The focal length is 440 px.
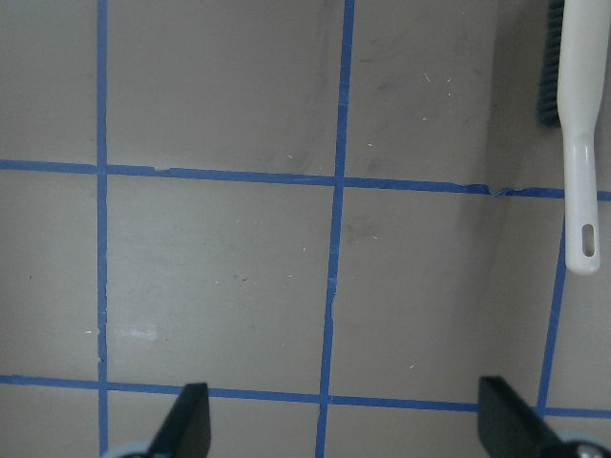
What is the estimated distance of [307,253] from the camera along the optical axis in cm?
46.4

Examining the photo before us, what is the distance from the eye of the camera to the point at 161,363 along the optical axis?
48.6cm

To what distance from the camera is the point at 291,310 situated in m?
0.473

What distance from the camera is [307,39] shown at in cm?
43.2

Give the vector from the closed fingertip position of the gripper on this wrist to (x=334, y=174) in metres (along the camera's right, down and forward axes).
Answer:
(0.016, -0.115, 0.290)

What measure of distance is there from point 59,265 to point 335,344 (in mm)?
307

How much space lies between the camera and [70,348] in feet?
1.592

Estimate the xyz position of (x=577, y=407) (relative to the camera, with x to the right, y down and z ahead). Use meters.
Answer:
(0.296, 0.195, 0.483)

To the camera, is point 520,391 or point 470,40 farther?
point 520,391

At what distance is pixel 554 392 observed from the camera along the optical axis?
48.1 centimetres

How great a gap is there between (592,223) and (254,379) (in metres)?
0.361

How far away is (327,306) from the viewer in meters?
0.472

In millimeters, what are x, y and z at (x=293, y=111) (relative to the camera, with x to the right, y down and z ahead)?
(-13, -119, 443)

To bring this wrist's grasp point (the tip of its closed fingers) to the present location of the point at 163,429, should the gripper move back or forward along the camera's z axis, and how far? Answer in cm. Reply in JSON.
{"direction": "back", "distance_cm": 4.4}

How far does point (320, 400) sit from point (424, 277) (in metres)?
0.177

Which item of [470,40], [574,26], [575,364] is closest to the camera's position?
[574,26]

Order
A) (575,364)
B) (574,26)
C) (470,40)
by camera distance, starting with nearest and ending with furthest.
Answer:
(574,26) → (470,40) → (575,364)

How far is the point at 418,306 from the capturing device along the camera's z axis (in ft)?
1.541

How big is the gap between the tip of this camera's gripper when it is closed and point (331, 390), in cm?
34.7

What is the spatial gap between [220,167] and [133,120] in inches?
3.88

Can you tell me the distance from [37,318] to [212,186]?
0.796ft

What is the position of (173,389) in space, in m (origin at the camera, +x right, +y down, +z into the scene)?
(-0.148, 0.176, 0.490)

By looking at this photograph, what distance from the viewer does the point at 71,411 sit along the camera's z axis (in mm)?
497

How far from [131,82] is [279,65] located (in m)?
0.149

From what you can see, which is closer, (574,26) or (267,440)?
(574,26)

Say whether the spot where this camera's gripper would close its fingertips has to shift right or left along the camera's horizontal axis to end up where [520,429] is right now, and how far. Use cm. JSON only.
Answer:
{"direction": "right", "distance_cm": 4.4}

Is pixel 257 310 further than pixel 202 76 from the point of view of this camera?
Yes
